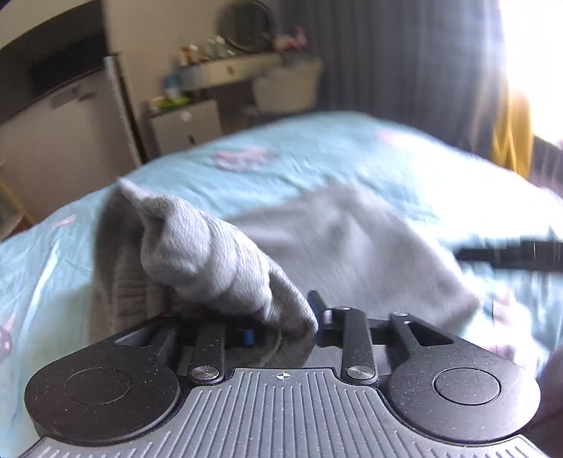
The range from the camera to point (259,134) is 0.66 m.
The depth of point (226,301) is 0.08 m.
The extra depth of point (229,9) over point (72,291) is 1.08 m.
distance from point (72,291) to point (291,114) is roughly 1.48 m
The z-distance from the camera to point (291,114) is 1.48 m.
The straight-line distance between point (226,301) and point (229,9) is 2.10 m.
